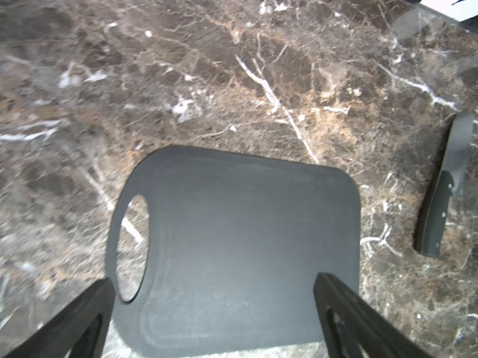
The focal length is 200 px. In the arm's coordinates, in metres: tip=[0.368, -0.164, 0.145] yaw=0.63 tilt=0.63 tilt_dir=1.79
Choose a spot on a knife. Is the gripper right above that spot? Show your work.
Knife: pixel (433, 214)
Going straight down, the gripper lands at: (177, 237)
Gap right in the picture ~ 0.373 m
Gap up in the picture ~ 0.015 m
Picture right, in the arm's axes = (cos(yaw), sin(yaw)) = (cos(0.63), sin(0.63)) = (0.808, 0.589)
Picture up, in the arm's axes = (-sin(yaw), cos(yaw)) = (-0.589, 0.808)
Move = gap right * picture right + gap up * picture up = 0.373 * (0.808, 0.589) + 0.015 * (-0.589, 0.808) = (0.293, 0.232) m
Goal = tip + move = (0.368, -0.164) + (0.293, 0.232) = (0.661, 0.068) m
Distance to move = sqrt(0.293**2 + 0.232**2) = 0.374 m
Lined up (within 0.02 m)? 0.374 >= 0.02, so no
